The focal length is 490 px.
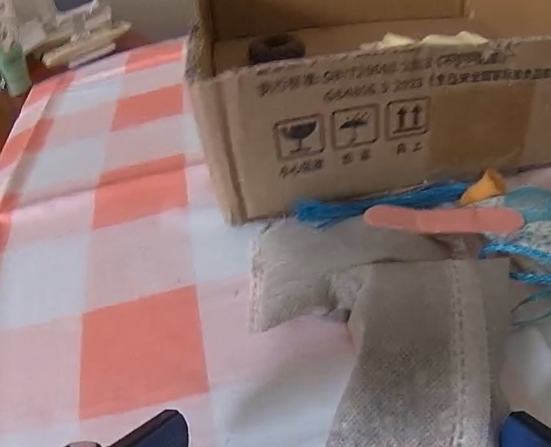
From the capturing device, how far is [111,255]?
0.24 metres

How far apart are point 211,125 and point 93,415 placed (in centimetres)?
12.2

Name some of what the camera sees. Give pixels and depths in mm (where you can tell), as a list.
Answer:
- pink band-aid (443, 220)
- dark scrunchie (275, 49): 332 mm
- grey fabric pouch (417, 371): 146 mm
- open cardboard box (417, 108): 206 mm

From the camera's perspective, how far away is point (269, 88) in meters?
0.19

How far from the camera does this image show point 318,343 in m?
0.18

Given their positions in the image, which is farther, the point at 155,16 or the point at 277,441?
the point at 155,16

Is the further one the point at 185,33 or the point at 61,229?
the point at 185,33

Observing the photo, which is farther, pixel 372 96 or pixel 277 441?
pixel 372 96

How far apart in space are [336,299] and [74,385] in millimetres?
112

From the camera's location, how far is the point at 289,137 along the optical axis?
8.06 inches

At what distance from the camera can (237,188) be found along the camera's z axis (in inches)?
8.55

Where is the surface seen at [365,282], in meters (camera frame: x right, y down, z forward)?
(0.032, 0.021, 0.173)

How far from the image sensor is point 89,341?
0.648ft

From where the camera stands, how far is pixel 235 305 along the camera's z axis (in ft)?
0.66

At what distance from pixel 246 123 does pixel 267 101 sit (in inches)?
0.48

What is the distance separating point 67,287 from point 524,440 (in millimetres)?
206

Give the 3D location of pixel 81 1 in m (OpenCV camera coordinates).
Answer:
(-0.291, -0.332, 0.633)

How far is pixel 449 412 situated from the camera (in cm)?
13.6
